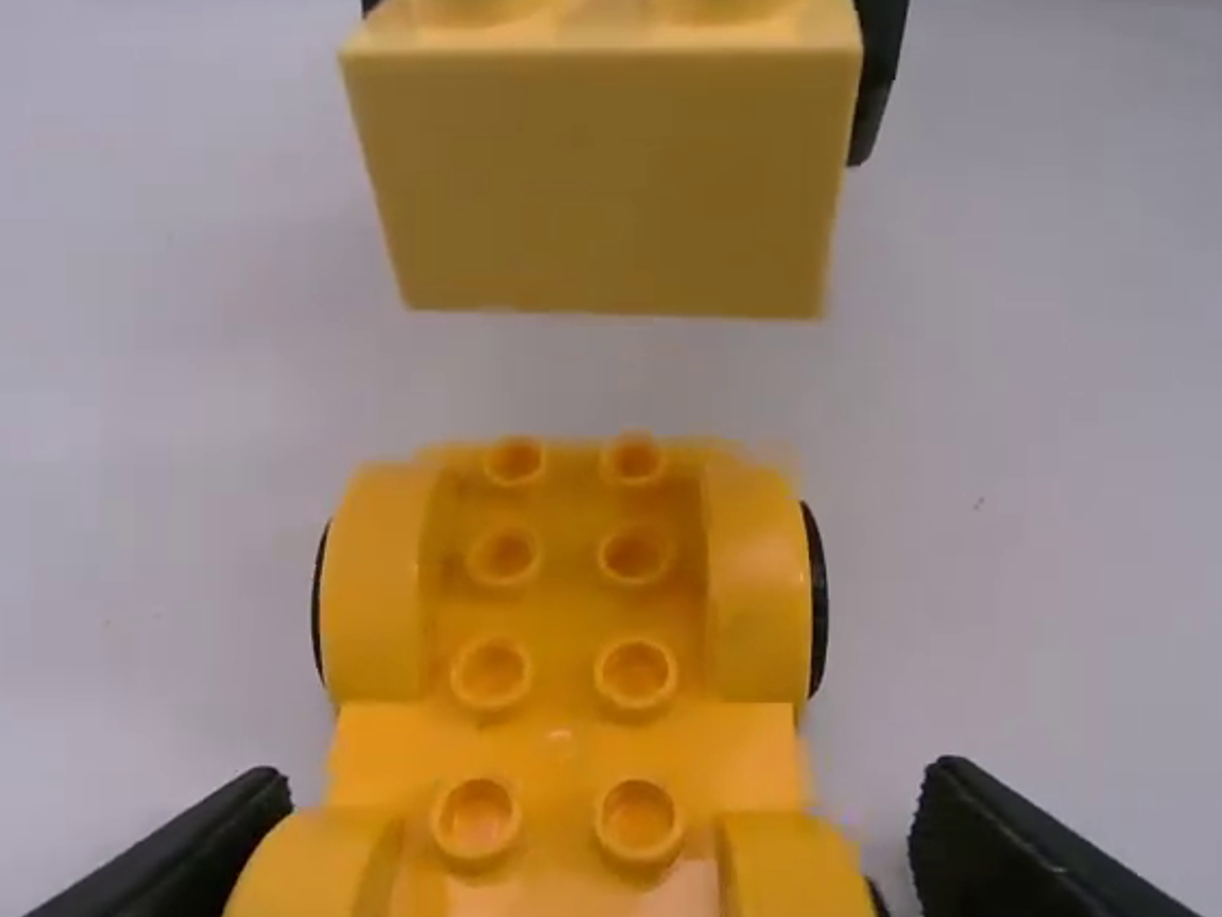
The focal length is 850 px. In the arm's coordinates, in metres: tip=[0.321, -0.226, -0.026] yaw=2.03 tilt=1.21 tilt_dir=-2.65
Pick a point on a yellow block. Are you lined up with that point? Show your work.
Yellow block: pixel (591, 143)
Spot straight below the gripper: (606, 809)
Gap right in the image ≈ 0.004 m
Gap up in the image ≈ 0.019 m
Image right, in the arm's axes = (cos(yaw), sin(yaw)) = (cos(2.03), sin(2.03)) = (-0.443, 0.896)
Image up, in the arm's axes = (-sin(yaw), cos(yaw)) = (-0.896, -0.443)
Move = gap right × image right + gap up × image up = 0.004 × (-0.443, 0.896) + 0.019 × (-0.896, -0.443) = (-0.019, -0.005) m
Goal = tip + move = (0.321, -0.226) + (-0.019, -0.005) = (0.302, -0.231) m
Length of the move = √((-0.019)² + (-0.005)²) = 0.01965 m
Lined up (within 0.02 m)? 0.01965 < 0.02, so yes
